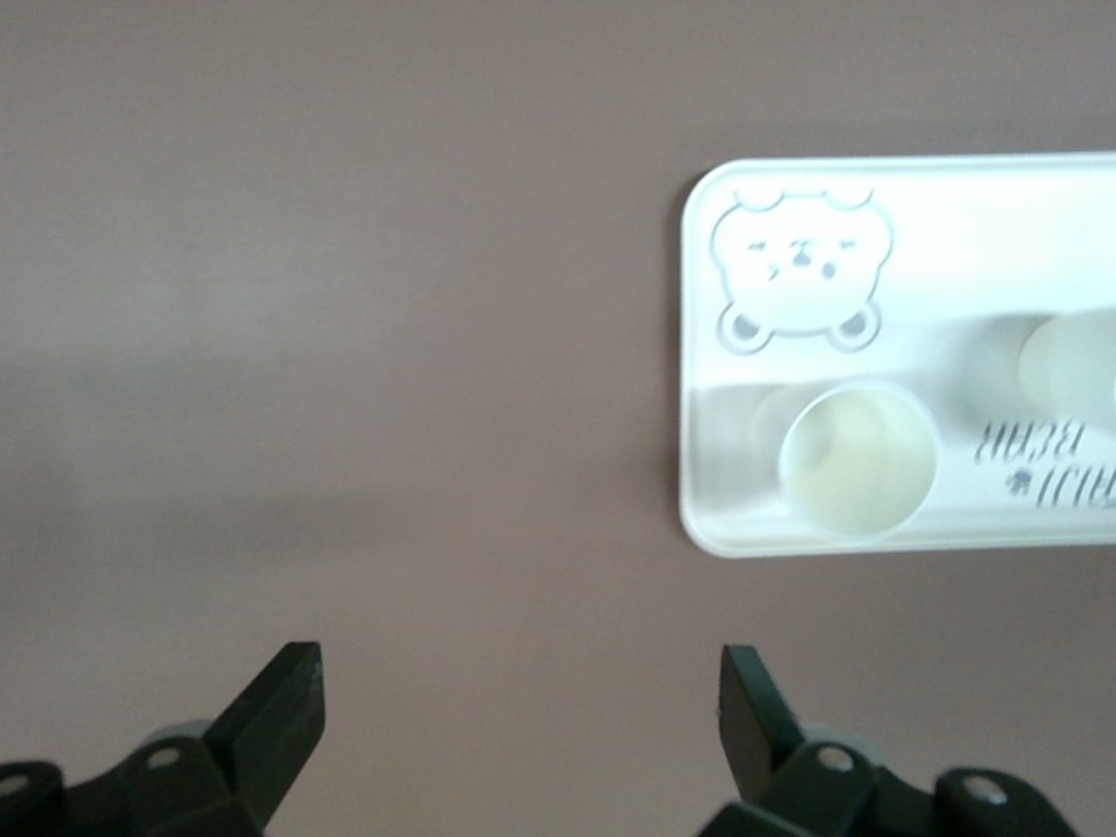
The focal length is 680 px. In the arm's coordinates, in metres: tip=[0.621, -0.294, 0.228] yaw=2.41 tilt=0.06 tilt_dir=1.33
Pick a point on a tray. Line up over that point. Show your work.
Tray: pixel (947, 253)
Going straight down, the gripper lands at: (534, 475)
Gap right in the image ≈ 0.236 m
Gap up in the image ≈ 0.123 m
Image right, in the arm's axes = (cos(yaw), sin(yaw)) = (cos(2.41), sin(2.41)) = (-0.744, 0.668)
Image up, in the arm's axes = (-sin(yaw), cos(yaw)) = (-0.668, -0.744)
Move = gap right × image right + gap up × image up = 0.236 × (-0.744, 0.668) + 0.123 × (-0.668, -0.744) = (-0.258, 0.066) m
Goal = tip + move = (0.621, -0.294) + (-0.258, 0.066) = (0.363, -0.228) m
Length of the move = √((-0.258)² + 0.066²) = 0.266 m
Already lined up (within 0.02 m)? 0.266 ≥ 0.02, so no
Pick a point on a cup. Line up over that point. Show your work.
Cup: pixel (1068, 358)
Going straight down, the gripper lands at: (534, 475)
Gap right in the image ≈ 0.288 m
Gap up in the image ≈ 0.065 m
Image right, in the arm's axes = (cos(yaw), sin(yaw)) = (cos(2.41), sin(2.41)) = (-0.744, 0.668)
Image up, in the arm's axes = (-sin(yaw), cos(yaw)) = (-0.668, -0.744)
Move = gap right × image right + gap up × image up = 0.288 × (-0.744, 0.668) + 0.065 × (-0.668, -0.744) = (-0.258, 0.144) m
Goal = tip + move = (0.621, -0.294) + (-0.258, 0.144) = (0.363, -0.150) m
Length of the move = √((-0.258)² + 0.144²) = 0.295 m
Already lined up (within 0.02 m)? 0.295 ≥ 0.02, so no
